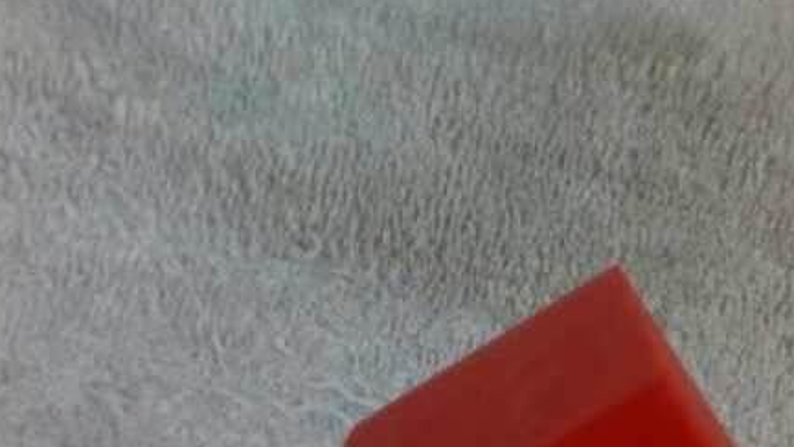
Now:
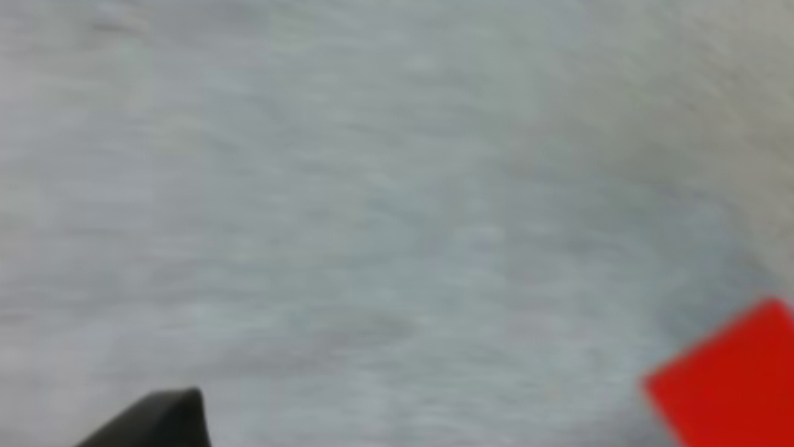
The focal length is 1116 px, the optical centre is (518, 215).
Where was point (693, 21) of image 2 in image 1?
out of view
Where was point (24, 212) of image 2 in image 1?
out of view
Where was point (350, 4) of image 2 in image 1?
out of view
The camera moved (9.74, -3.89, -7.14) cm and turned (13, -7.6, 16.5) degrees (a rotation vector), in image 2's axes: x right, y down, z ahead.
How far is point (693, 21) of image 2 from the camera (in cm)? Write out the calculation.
In image 1: out of view, so can't triangulate
Depth ≈ 31.7 cm
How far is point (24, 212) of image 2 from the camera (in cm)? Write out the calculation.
In image 1: out of view, so can't triangulate
Depth ≈ 31.8 cm
